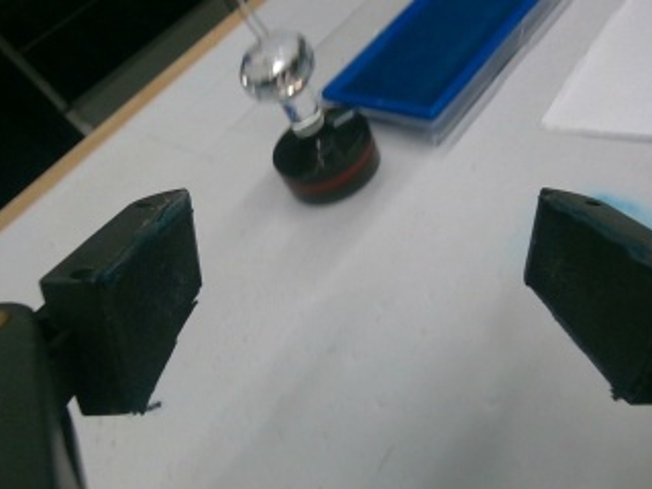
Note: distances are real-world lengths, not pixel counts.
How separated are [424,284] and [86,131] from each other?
1.696 m

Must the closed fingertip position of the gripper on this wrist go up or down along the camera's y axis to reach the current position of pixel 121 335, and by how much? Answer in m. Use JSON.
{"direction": "down", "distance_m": 0.019}

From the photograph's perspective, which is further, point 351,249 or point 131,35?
point 131,35

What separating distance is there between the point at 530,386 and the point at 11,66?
67.48 inches

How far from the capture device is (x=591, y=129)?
0.189m

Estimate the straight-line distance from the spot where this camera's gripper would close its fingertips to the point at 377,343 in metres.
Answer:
0.075

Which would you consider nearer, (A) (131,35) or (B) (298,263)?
(B) (298,263)

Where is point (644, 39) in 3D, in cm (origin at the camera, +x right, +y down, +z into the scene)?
(15.6, -10.0, 20.9)

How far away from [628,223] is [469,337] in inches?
3.21

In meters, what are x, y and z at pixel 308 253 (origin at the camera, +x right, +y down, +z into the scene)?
(-0.008, 0.004, 0.212)

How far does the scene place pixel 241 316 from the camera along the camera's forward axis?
0.670 ft

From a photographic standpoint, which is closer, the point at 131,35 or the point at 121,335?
the point at 121,335

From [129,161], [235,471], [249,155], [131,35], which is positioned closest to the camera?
[235,471]

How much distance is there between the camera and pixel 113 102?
1.604 metres

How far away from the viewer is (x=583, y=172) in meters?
0.178

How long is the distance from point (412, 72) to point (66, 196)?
11.26 inches

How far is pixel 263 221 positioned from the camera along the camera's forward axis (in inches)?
9.47

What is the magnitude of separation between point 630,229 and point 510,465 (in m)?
0.082

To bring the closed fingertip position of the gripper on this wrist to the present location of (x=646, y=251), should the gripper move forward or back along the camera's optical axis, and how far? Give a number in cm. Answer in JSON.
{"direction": "back", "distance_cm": 3.5}

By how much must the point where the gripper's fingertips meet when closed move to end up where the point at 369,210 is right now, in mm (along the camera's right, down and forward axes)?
(13, -12, 106)

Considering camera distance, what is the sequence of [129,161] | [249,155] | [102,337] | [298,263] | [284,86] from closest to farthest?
[102,337] < [284,86] < [298,263] < [249,155] < [129,161]

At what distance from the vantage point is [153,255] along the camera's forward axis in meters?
0.083

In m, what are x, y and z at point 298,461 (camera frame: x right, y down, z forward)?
(-0.009, 0.075, 0.152)

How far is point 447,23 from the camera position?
262 mm

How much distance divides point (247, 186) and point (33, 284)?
0.519 ft

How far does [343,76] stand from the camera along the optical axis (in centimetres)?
26.7

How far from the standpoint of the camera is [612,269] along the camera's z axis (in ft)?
0.256
